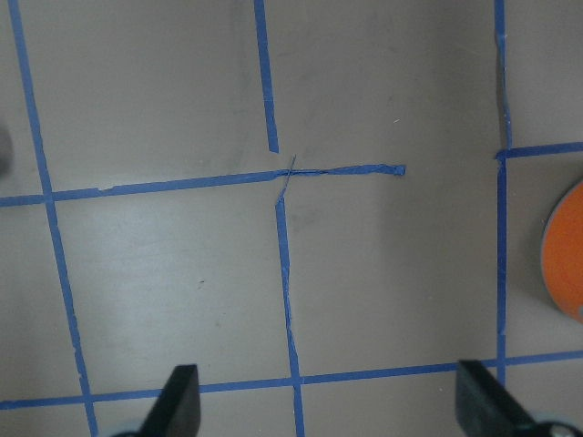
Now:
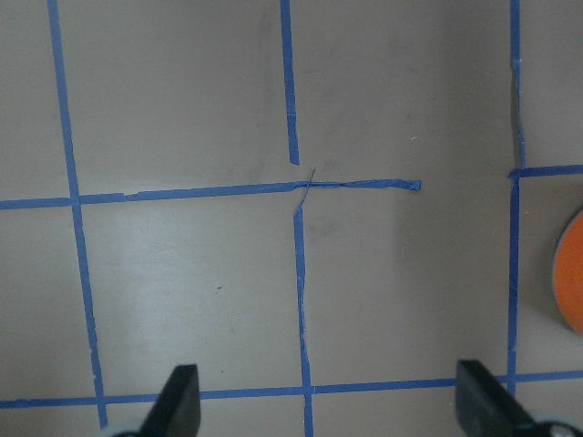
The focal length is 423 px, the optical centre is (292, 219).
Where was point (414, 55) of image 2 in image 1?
[395, 34]
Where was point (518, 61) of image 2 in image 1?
[503, 36]
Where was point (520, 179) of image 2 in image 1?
[507, 160]
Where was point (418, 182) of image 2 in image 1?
[402, 166]
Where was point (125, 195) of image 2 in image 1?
[99, 190]
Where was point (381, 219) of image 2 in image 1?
[365, 206]
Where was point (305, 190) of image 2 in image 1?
[286, 179]
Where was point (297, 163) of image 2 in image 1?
[277, 151]
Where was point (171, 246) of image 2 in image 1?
[151, 241]
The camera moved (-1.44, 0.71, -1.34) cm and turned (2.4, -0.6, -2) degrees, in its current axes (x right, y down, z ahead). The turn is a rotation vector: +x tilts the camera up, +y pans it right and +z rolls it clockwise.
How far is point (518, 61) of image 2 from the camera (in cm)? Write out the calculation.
Same point in image 1: (503, 36)
Lens distortion: small
Corrected for the turn = (503, 36) rotated by (-2.4, 0.6, 2) degrees = (511, 63)
Parallax in x = 511 - 518 = -7 px, too small to triangulate
Depth ~ 43.5 cm
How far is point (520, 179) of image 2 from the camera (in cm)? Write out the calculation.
Same point in image 1: (507, 160)
Lens distortion: small
Corrected for the turn = (507, 160) rotated by (-2.4, 0.6, 2) degrees = (513, 185)
Parallax in x = 513 - 520 = -7 px, too small to triangulate
Depth ~ 45.3 cm
